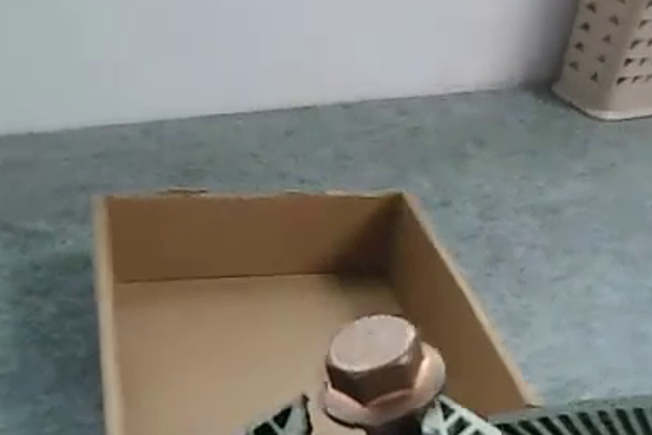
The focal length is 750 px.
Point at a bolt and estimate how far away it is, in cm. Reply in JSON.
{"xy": [382, 372], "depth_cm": 11.7}
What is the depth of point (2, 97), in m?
0.450
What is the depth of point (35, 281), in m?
0.367
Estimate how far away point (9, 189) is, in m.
0.420
